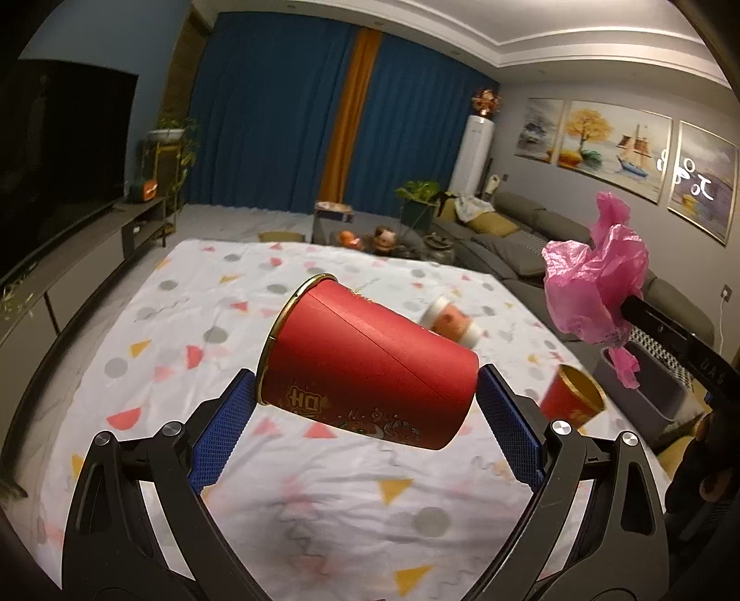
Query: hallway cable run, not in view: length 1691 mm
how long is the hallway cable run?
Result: 1691 mm
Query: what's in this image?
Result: A gripper holds a red paper cup sideways above a table with a patterned white cover in a living room, while another gripper at the right holds a crumpled pink plastic bag.
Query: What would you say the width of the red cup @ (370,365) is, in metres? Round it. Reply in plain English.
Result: From the image, the width of the red cup @ (370,365) is estimated at 0.05 m.
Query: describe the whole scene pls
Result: A living room has a table covered in a white cloth with colourful geometric shapes, and a gripper in front is holding a red paper cup. Two more cups are on the table, and a second gripper on the right holds a pink plastic bag. Behind are blue curtains with an orange strip, a grey sofa under framed paintings, and a TV on the left.
